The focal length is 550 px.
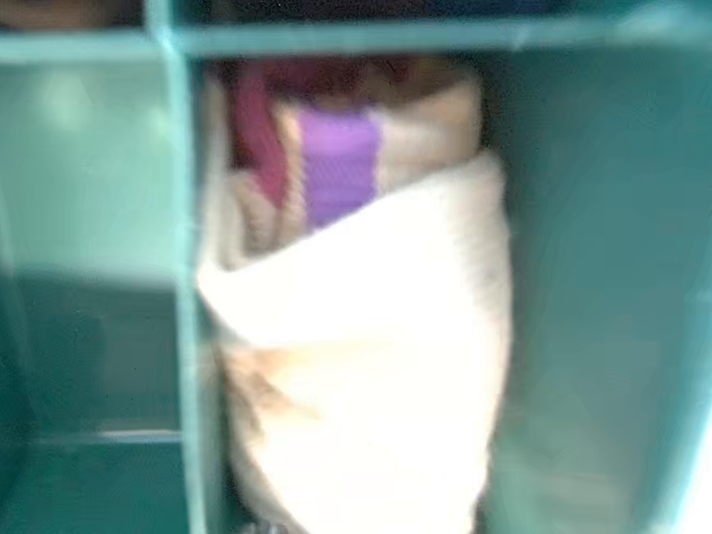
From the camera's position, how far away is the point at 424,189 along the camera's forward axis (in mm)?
87

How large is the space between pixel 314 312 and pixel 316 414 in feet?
0.074

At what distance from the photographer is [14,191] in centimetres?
12.6

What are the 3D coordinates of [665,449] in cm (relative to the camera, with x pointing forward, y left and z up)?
(7.9, -3.8, -2.1)

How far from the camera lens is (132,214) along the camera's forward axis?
0.438 ft

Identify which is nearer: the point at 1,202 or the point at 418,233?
the point at 418,233

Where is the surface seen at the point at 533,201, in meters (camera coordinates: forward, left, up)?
(0.102, -0.029, 0.011)

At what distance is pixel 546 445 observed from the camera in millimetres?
104

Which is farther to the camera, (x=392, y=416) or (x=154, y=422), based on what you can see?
(x=154, y=422)

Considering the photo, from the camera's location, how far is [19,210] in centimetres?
12.8

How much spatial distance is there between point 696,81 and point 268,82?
5.4cm

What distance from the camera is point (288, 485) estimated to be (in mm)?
107

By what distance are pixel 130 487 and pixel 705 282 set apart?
135mm

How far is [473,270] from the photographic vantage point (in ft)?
0.312

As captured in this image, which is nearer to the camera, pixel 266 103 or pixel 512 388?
pixel 266 103

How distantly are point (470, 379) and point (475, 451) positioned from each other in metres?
0.016

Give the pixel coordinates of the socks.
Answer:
[360,361]

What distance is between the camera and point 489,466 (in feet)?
0.403
